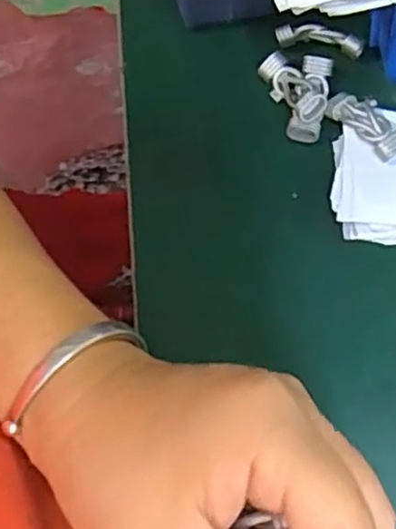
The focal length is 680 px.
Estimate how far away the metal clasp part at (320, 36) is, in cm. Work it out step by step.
Edges: (274, 32), (363, 45)
Actual size ≈ 4.5 cm
Size in the image = √((363 - 274)² + (45 - 32)²) = 90 px
Distance = focal length · actual size / size in the image = 680 · 4.5 / 90 = 34.0 cm
